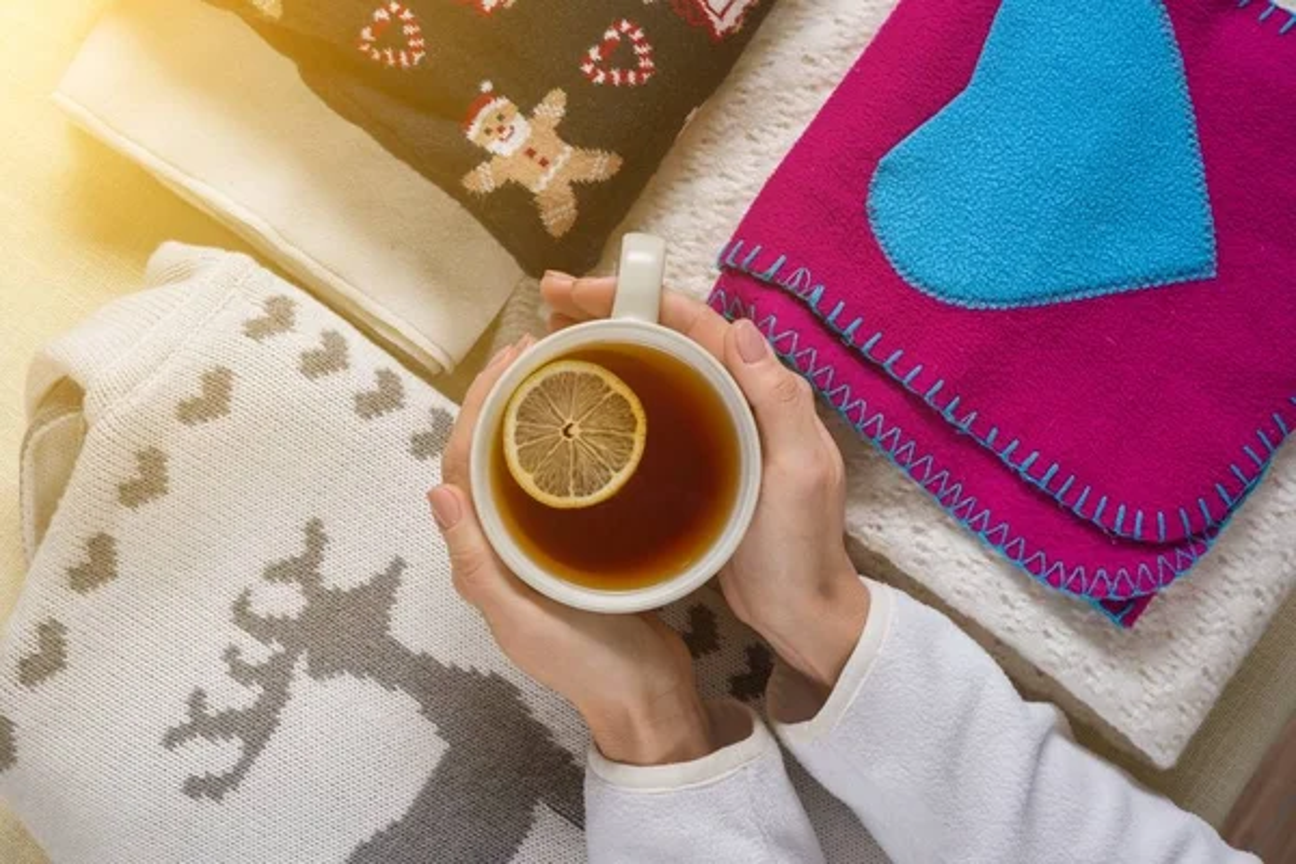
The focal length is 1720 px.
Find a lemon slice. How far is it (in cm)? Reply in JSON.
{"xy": [573, 435], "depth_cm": 56.0}
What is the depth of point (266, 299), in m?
0.662
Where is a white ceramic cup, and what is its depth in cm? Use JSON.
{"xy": [618, 333], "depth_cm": 55.9}
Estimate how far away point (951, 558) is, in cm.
62.7
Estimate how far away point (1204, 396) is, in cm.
60.3
